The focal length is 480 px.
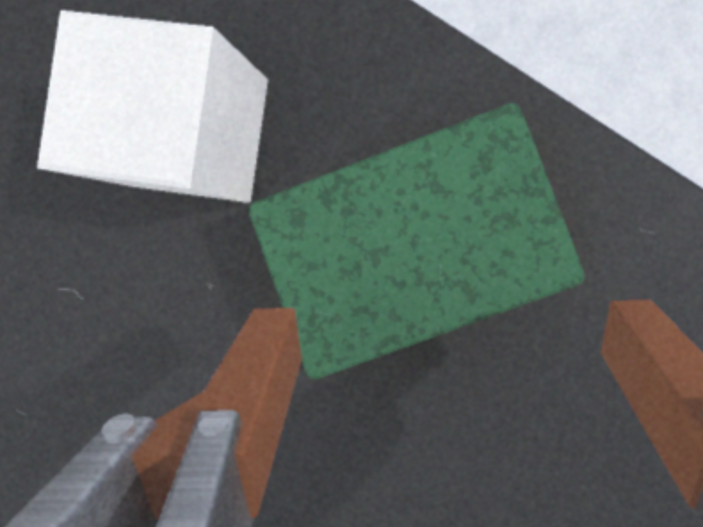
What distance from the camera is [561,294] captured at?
154 mm

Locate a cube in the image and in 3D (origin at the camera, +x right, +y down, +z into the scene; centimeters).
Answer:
[152,107], at (-5.1, -4.1, 13.2)

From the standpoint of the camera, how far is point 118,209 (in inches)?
7.21

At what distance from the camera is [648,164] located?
147mm

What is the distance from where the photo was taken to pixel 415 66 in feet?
0.528

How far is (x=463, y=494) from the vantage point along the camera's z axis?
6.43 inches

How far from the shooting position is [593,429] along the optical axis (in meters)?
0.154

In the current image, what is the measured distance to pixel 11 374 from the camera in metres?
0.193

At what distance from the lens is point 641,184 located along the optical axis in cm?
14.8

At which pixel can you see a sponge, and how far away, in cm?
(417, 241), 13.9 cm
